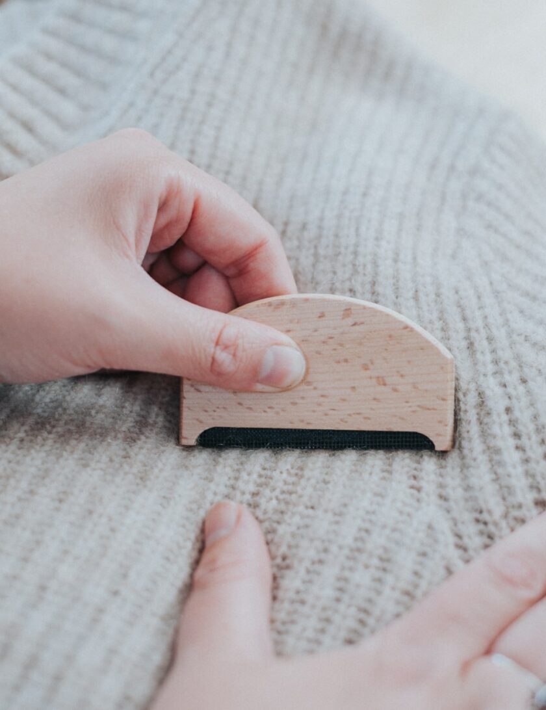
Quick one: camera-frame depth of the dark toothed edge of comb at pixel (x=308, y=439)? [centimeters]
about 33.0 cm
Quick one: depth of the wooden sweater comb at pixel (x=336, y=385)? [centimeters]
about 32.2 cm
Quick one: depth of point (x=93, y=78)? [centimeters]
about 42.5 cm
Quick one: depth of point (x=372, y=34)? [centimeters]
about 42.3 cm
